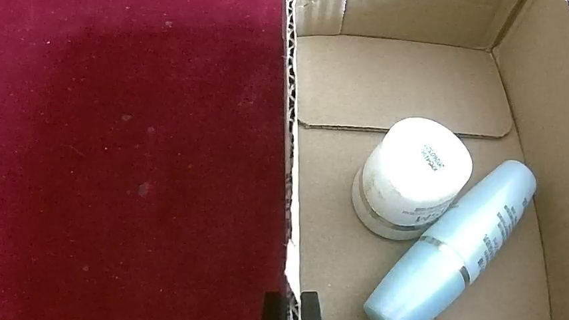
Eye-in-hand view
Query: If the photo were flipped upside down, which of the pale blue bottle seen at (453, 252) or the white jar would end up nearer the bottom edge?
Result: the white jar
Query: Which side of centre would the pale blue bottle seen at (453, 252) appear on in a copy of this photo wrongly mirrored left-to-right once, left or right?
Result: left
